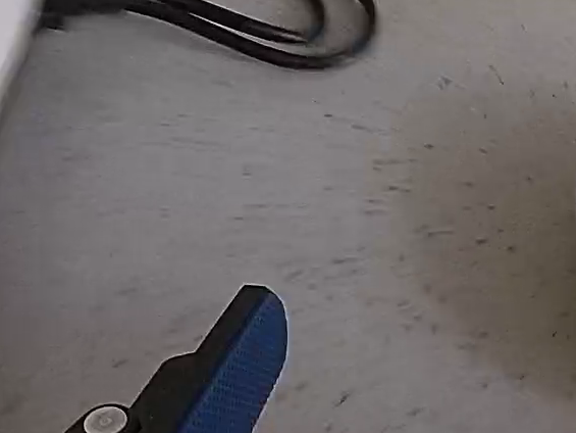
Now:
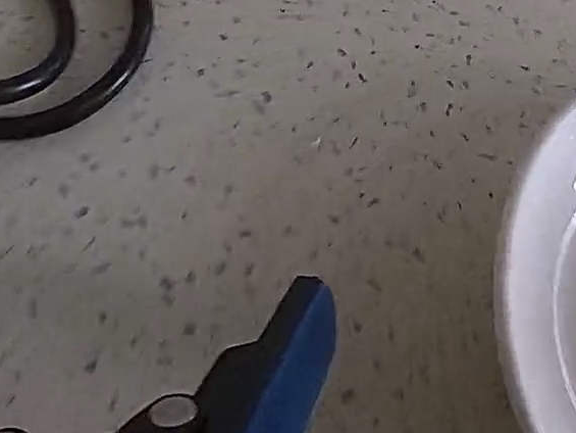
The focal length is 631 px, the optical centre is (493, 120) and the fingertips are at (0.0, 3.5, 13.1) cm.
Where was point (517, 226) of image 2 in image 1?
out of view
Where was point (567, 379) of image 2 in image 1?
out of view
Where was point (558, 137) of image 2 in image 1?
out of view
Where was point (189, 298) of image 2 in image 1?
[391, 172]
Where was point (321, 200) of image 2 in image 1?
[476, 140]
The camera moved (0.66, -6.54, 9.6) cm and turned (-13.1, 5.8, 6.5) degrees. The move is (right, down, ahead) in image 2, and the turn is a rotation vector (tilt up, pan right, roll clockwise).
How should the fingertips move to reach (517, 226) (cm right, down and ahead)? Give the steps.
In image 1: out of view, so can't triangulate
Depth by eye ≈ 13.5 cm
Right of the camera = (x - centre x) × depth / focal length = (517 - 493) × 13.5 / 631 = 0.5 cm
Down from the camera = (y - centre y) × depth / focal length = (226 - 120) × 13.5 / 631 = 2.3 cm
Offset = (right, down, depth) - fingertips = (0.5, 2.3, 13.5) - (0.0, 3.5, 13.1) = (0.5, -1.2, 0.4) cm
Between the fingers? maybe
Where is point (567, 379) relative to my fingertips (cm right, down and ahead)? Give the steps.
In image 1: out of view, so can't triangulate
Depth by eye ≈ 14.2 cm
Right of the camera ≈ 1.8 cm
Down from the camera ≈ 6.2 cm
Offset = (right, down, depth) - fingertips = (1.8, 6.2, 14.2) - (0.0, 3.5, 13.1) = (1.8, 2.7, 1.1) cm
Between the fingers? no
